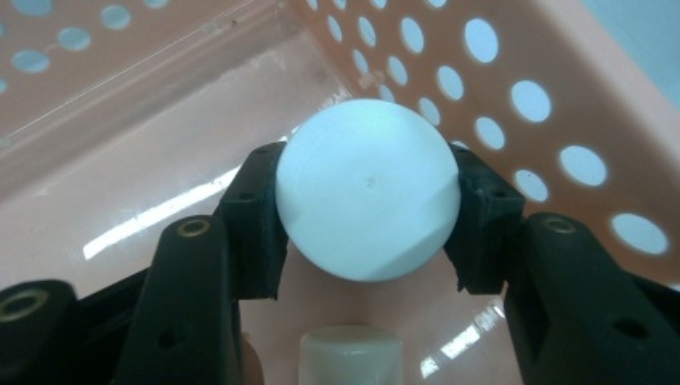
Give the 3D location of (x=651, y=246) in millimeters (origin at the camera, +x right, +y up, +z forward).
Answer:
(55, -10, 60)

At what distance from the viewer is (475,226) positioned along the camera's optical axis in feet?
0.22

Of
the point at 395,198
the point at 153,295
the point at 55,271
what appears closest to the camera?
the point at 153,295

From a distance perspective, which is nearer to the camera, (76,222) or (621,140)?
(621,140)

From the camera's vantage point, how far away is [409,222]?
71mm

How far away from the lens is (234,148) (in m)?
0.13

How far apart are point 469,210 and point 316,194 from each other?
0.099 feet

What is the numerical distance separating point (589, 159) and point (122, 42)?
14.4cm

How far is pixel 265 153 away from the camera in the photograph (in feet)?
0.28

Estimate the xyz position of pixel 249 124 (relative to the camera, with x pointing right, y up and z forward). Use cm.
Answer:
(-3.4, 2.6, 13.2)

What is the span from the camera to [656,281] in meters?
0.06

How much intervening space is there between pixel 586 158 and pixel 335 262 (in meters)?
0.05

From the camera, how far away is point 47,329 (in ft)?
0.15

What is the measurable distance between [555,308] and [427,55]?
6.1 centimetres

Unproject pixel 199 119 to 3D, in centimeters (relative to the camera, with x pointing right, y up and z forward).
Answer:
(-5.3, 2.8, 13.2)

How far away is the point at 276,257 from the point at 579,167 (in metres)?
0.06

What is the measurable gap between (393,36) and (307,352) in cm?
8.9

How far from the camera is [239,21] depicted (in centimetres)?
13.7

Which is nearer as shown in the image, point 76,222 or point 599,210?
point 599,210

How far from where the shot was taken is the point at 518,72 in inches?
2.50

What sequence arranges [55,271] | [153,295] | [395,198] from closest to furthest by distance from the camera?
[153,295] → [395,198] → [55,271]

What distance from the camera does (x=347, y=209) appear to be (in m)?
0.07
